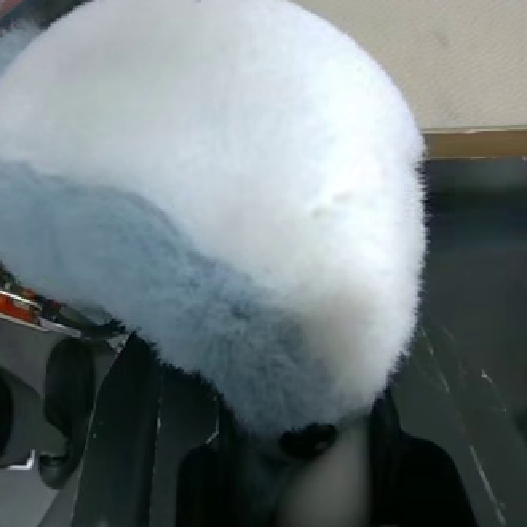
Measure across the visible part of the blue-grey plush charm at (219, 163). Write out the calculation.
True size ≈ 3.8 cm
Opposite edges: (119, 319), (316, 16)
Size in the image = √((316 - 119)² + (319 - 16)²) = 361 px
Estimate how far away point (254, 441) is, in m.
0.066
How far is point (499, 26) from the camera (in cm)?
12.5
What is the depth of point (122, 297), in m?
0.063
